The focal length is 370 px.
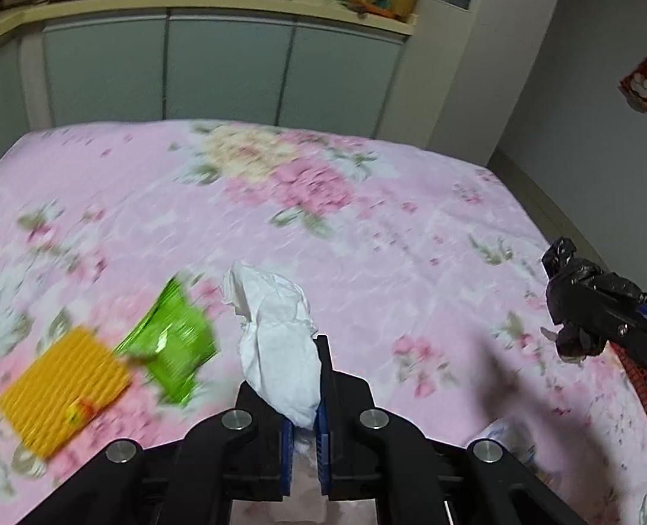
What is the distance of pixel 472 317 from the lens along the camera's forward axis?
289mm

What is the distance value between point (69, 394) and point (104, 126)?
305 millimetres

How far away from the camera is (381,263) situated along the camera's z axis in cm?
30.4

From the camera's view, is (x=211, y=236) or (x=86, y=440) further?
(x=211, y=236)

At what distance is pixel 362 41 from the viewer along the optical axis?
0.993 meters

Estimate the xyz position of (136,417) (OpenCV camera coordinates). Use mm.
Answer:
(-102, 87, 172)

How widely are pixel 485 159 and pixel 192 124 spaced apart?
110.2 centimetres

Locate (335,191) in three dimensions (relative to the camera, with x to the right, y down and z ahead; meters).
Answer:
(0.012, -0.068, 0.351)

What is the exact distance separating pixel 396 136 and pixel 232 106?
21.70 inches

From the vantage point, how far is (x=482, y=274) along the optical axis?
1.077 ft

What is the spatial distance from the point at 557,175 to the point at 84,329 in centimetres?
245.4

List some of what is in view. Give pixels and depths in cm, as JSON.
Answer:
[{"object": "crumpled white tissue", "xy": [278, 340], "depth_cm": 9.9}, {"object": "green wrapper", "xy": [175, 340], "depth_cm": 18.7}]

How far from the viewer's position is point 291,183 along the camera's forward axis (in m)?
0.342

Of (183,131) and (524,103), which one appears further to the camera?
(524,103)

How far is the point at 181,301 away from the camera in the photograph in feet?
0.668

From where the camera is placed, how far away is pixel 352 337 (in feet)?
0.815

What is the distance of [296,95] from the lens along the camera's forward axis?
107.5 cm

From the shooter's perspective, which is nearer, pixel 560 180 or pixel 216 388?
pixel 216 388
